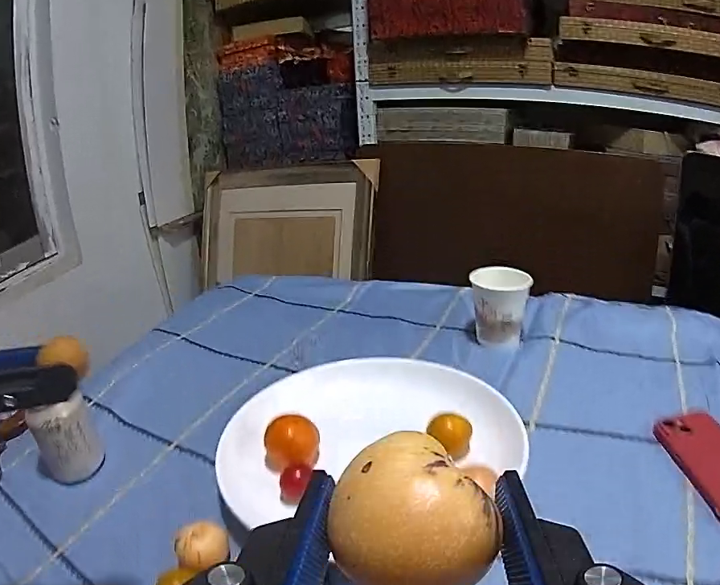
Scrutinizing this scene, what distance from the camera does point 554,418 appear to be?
1.449 feet

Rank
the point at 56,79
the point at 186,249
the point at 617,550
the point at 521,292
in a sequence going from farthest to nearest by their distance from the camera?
the point at 186,249
the point at 56,79
the point at 521,292
the point at 617,550

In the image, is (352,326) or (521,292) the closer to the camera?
(521,292)

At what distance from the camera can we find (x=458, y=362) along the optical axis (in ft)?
1.829

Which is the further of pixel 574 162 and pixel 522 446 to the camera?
pixel 574 162

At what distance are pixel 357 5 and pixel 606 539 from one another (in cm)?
150.9

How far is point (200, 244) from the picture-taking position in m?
1.812

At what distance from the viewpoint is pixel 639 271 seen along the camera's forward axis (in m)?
1.215

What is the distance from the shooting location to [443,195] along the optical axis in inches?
55.32

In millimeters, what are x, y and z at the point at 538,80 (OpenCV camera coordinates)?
(466, -594, 1204)

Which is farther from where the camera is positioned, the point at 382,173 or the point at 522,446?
the point at 382,173

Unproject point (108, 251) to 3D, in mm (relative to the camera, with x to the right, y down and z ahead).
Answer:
(-817, -153, 1461)

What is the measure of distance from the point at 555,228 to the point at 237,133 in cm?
117.9

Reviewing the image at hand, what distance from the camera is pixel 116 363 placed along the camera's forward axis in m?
0.602

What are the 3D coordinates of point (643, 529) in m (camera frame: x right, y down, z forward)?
(0.213, 0.175, 0.298)

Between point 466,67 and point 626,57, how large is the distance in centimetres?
44.7

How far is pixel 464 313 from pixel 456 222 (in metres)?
0.792

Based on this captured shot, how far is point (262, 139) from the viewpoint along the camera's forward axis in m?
1.721

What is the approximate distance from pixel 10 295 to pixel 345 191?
105.0 cm

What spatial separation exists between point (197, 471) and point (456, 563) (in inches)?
15.15

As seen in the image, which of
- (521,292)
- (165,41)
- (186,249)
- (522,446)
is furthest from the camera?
(186,249)

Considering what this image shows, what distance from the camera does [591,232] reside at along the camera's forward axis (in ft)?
4.097

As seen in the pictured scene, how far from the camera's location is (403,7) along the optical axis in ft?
3.929
